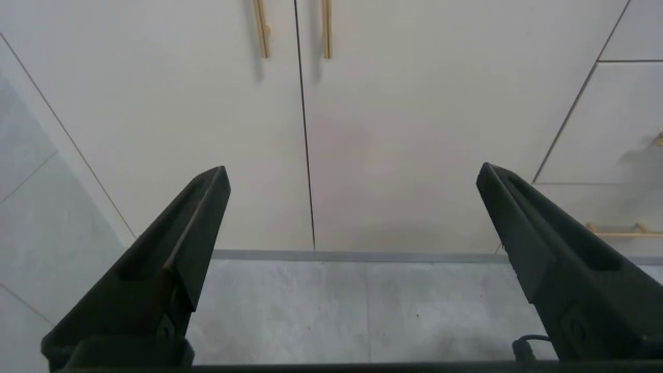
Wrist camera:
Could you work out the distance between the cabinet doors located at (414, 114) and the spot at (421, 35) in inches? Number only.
4.6
